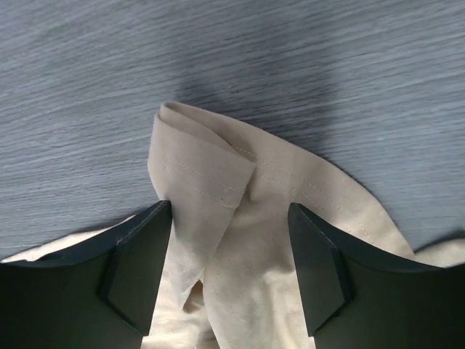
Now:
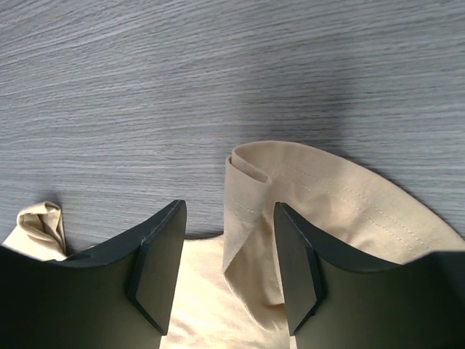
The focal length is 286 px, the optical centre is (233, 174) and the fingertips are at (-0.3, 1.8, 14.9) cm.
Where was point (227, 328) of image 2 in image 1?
[161, 312]
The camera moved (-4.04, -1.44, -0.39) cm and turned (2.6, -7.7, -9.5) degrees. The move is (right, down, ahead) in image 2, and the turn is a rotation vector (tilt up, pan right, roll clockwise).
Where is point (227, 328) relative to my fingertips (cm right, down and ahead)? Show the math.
Same point in image 1: (161, 312)
Lens distortion: small
Without the rotation = (161, 312) rotated by (-2.6, 7.7, 9.5) degrees = (177, 313)
Shift in x = 177 - 227 = -50 px
Pixels from centre = 177 - 233 = -56 px
Depth = (focal length * move right - pixels from centre * move ahead) / shift = (286 * (-4.04) - (-56) * (-0.39)) / (-50) = (-1155.44 - 21.84) / (-50) = -1177.28 / (-50) = 23.5 cm
Right of the camera ~ -0.5 cm
Down from the camera ~ 12.8 cm
Offset = (right, down, depth) - fingertips = (-0.5, 12.8, 23.5) - (-0.3, 1.8, 14.9) = (-0.2, 11.0, 8.6) cm
Between the fingers? no
